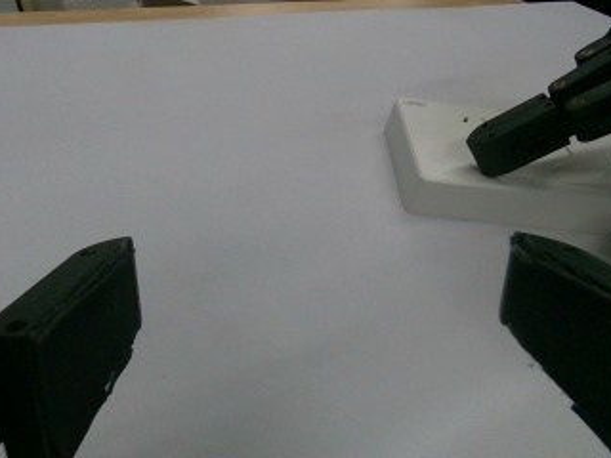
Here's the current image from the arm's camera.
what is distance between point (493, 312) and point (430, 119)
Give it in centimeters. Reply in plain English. Measured point to point, point (493, 312) and point (430, 119) are 12.6cm apart.
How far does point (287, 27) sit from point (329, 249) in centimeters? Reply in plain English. The estimated distance from point (287, 27) to point (329, 249) is 28.8cm.
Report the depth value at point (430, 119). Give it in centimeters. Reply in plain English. The photo places point (430, 119) at a depth of 26.0cm.
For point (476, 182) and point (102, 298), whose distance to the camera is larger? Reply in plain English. Between point (476, 182) and point (102, 298), the object deeper in the scene is point (476, 182).
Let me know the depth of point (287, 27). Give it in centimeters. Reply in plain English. The distance between the lens and point (287, 27) is 40.2cm.
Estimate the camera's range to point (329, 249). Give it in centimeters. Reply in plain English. The camera is separated from point (329, 249) by 20.4cm.
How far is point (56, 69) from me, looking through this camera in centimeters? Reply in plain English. Measured from the camera, point (56, 69) is 28.7cm away.
